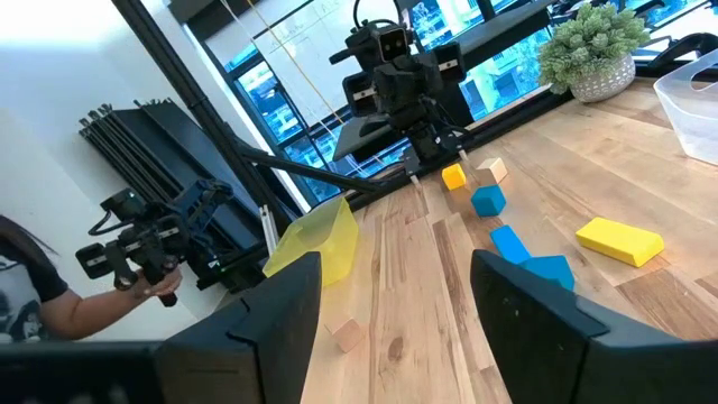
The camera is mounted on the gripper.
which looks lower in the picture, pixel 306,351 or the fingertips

pixel 306,351

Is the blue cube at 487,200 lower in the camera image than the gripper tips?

no

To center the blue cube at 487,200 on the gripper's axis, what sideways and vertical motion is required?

14.5 centimeters to the right, 10.5 centimeters down

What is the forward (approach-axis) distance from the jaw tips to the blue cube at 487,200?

34.5 centimeters

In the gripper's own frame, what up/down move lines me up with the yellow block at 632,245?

8.1 centimeters down

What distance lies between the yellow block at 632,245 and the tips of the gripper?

28.1 centimeters

